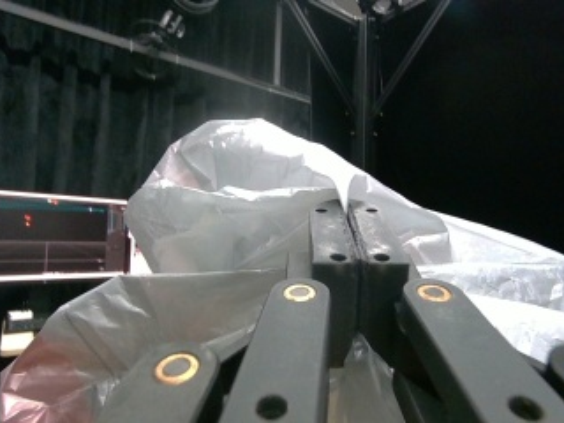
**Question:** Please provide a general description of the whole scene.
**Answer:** A dark gripper with its jaws together is positioned in front of a crumpled, translucent plastic bag. Behind it are dark curtains, a metal frame and, at the left, part of a lit screen. The background is largely dark.

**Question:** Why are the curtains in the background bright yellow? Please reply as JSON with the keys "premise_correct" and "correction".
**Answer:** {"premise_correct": false, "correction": "The curtains in the background are dark, not bright yellow."}

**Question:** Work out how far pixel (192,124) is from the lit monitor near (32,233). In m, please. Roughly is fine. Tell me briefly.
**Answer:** The Euclidean distance from pixel (192,124) to the lit monitor near (32,233) measures 1.0 metres.

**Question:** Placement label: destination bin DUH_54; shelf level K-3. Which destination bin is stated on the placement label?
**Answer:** The stated destination bin is DUH_54.

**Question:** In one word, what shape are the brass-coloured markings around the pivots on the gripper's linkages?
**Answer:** Rings

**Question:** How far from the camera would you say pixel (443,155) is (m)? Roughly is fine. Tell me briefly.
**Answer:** Pixel (443,155) is at a depth of 1.3 metres.

